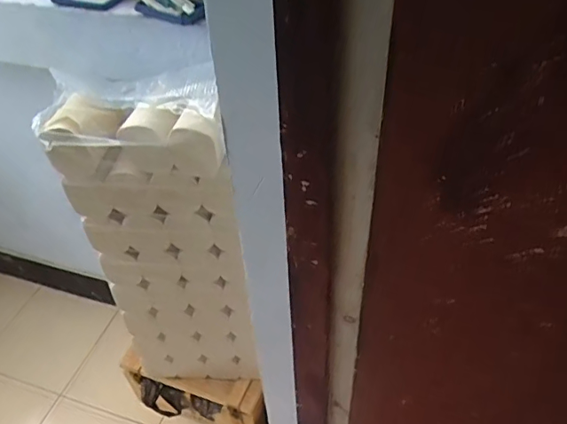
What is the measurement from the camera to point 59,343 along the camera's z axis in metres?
1.494

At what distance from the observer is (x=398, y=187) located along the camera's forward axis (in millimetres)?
426

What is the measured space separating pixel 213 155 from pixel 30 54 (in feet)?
1.493

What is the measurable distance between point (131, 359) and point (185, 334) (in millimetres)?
221

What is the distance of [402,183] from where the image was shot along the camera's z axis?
421mm

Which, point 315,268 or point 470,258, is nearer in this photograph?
point 470,258

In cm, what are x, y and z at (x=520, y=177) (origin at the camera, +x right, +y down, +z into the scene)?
(17.5, -2.5, 37.6)

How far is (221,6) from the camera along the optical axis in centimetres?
44.8

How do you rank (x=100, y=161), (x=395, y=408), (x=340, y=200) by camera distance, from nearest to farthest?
(x=340, y=200)
(x=395, y=408)
(x=100, y=161)

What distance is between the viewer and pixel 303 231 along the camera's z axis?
1.826 ft

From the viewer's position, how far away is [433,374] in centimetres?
59.8

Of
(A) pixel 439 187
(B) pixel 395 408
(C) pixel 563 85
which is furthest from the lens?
(B) pixel 395 408

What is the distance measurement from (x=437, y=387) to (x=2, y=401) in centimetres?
128.6

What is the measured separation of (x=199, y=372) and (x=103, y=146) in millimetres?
628

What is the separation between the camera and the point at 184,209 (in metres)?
0.842

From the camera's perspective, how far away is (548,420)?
568mm

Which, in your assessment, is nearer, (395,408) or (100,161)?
(395,408)

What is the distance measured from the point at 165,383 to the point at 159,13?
2.751 feet

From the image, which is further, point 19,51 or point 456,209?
point 19,51

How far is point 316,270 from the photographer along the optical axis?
597 millimetres

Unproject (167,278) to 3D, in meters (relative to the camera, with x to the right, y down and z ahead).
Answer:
(-0.218, 0.126, 0.958)

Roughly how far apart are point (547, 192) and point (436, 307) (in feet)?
0.585

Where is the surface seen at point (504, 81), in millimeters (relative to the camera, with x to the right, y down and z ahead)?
(141, -84, 324)
